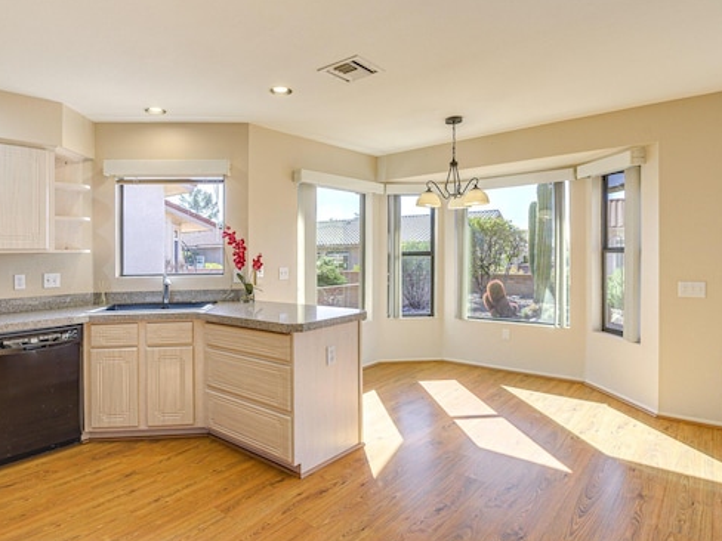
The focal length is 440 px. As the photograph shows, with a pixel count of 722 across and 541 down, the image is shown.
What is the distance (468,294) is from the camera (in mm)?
5360

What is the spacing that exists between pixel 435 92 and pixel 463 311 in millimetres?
2849

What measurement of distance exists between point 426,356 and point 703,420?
263cm

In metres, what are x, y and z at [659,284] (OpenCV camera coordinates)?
(2.39, 0.11, 3.73)

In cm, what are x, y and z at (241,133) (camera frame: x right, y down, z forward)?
(-107, -122, 378)

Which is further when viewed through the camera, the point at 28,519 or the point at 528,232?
the point at 528,232

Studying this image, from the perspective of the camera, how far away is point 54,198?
3.11m

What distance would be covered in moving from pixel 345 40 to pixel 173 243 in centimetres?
231

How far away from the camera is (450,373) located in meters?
5.00

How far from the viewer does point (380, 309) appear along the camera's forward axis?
212 inches

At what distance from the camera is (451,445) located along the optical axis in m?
3.16

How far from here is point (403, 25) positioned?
2261 millimetres

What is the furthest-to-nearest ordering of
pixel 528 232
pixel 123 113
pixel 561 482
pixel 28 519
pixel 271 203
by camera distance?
pixel 528 232 > pixel 271 203 > pixel 123 113 > pixel 561 482 > pixel 28 519

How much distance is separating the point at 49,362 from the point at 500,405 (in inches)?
140

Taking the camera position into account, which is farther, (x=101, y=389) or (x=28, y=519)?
(x=101, y=389)

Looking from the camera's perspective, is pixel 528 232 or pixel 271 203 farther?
pixel 528 232

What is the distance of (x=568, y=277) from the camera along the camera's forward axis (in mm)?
4747

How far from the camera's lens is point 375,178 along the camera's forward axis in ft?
17.4

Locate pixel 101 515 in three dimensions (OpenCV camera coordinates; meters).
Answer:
(-1.36, 1.28, 2.22)

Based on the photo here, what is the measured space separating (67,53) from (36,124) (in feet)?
2.99

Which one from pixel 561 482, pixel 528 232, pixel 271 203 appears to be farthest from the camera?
pixel 528 232

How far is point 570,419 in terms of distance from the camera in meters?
3.69

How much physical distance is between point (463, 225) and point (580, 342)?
1750 mm
